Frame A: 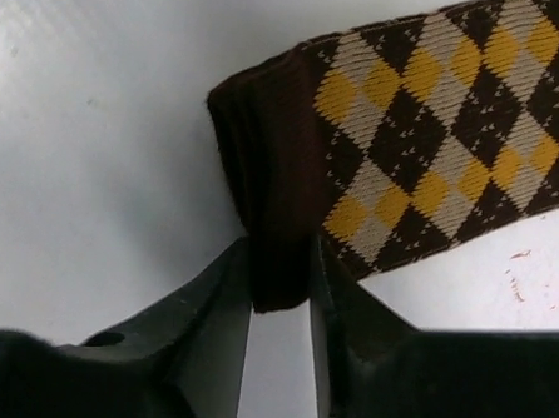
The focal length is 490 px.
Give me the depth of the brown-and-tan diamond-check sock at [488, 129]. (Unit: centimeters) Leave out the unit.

15.8

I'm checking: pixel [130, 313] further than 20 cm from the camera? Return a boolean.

False

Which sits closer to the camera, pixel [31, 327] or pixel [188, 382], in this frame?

pixel [188, 382]

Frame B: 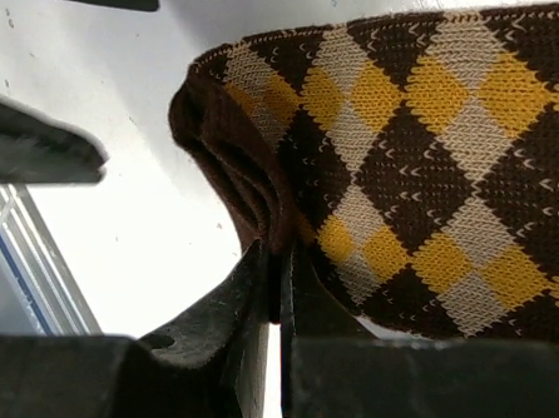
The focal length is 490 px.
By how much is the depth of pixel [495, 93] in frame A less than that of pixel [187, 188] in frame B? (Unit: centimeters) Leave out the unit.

3.0

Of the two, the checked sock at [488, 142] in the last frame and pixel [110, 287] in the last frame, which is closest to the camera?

checked sock at [488, 142] in the last frame

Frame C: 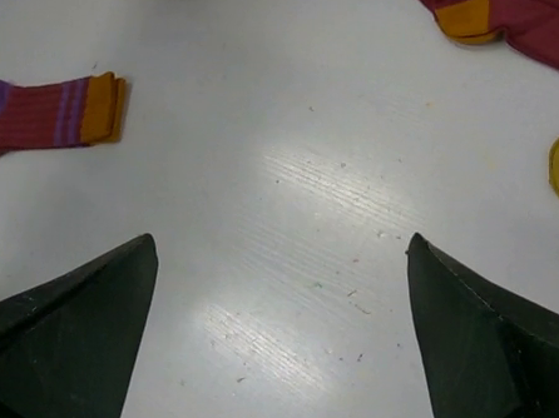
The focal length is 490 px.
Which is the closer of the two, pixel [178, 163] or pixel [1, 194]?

pixel [178, 163]

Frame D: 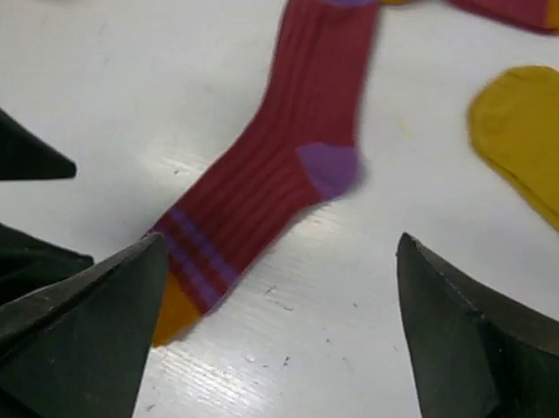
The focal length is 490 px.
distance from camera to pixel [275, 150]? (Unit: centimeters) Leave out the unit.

37.8

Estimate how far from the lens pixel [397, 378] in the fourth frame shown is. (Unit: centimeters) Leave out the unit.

33.7

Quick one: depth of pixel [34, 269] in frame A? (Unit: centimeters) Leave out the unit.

13.8

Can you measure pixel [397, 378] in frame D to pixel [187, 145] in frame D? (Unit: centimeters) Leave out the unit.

24.0

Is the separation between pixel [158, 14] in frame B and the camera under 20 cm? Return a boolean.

True

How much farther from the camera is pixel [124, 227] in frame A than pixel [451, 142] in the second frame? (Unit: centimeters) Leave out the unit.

4.3

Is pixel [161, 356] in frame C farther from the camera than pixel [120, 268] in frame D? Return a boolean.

True

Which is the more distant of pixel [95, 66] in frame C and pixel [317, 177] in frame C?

pixel [95, 66] in frame C

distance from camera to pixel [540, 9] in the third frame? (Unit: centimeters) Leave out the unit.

39.2

